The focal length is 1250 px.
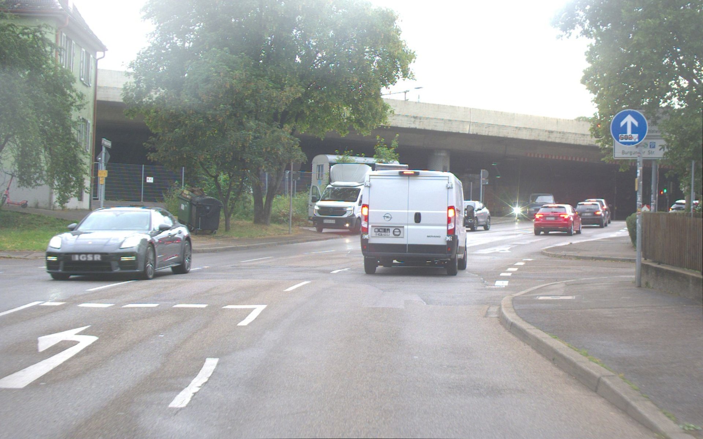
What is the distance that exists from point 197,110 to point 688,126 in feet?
61.9

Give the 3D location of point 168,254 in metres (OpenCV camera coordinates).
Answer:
(-3.59, 0.77, 24.88)

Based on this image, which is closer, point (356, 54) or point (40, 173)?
point (40, 173)

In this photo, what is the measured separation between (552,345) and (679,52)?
1085 inches

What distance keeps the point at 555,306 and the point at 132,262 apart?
31.5 feet

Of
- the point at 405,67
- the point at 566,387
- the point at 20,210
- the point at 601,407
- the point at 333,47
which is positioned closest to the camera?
the point at 601,407

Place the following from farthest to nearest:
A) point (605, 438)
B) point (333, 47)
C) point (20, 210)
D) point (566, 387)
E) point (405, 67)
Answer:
point (405, 67), point (333, 47), point (20, 210), point (566, 387), point (605, 438)

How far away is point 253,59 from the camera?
167 feet

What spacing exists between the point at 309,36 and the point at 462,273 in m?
31.4

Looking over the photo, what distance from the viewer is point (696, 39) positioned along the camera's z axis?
3782 cm

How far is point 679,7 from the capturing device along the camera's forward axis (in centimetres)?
3881

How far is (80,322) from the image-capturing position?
16.2m

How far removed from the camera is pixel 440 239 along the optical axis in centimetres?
2605

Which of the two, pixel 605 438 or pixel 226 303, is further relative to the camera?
pixel 226 303

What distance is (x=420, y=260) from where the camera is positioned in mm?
26215

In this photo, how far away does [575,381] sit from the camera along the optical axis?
1109cm

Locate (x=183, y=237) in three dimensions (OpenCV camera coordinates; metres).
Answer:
(-3.44, 0.46, 25.96)

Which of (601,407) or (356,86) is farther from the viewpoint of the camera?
(356,86)

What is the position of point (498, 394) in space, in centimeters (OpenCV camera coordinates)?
(124, 148, 1045)

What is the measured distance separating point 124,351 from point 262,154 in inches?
1330

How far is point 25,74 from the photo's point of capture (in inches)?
1562

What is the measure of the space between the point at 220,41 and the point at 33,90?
1234 cm

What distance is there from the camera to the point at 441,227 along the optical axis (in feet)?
85.5
